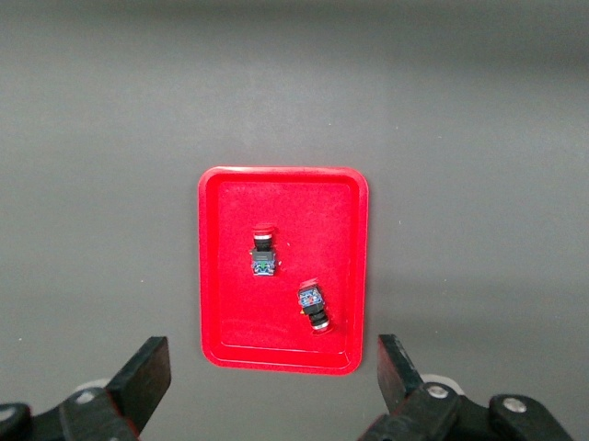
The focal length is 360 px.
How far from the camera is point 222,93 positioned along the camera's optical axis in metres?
0.567

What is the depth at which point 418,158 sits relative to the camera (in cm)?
54.6

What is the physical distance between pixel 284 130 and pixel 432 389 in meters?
0.502

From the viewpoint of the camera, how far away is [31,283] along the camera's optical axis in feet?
2.117

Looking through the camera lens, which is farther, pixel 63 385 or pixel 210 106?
pixel 63 385

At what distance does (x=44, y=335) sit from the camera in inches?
25.84

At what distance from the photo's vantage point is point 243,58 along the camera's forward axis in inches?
21.92

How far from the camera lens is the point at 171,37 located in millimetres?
565

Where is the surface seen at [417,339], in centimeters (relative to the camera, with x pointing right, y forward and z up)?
(19.6, 58.1, -18.8)

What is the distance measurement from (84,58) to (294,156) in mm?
385

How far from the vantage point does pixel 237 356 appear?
60.4 centimetres

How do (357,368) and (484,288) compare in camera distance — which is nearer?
(484,288)

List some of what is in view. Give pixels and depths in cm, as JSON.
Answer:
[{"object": "red tray", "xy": [221, 331], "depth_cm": 61.8}]

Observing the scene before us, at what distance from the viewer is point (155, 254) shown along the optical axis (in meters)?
0.614

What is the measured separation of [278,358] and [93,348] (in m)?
0.346

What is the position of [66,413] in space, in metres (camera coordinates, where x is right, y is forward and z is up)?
(-0.065, 0.099, -0.053)

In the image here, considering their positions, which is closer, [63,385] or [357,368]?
[357,368]

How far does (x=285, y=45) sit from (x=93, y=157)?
37.2cm
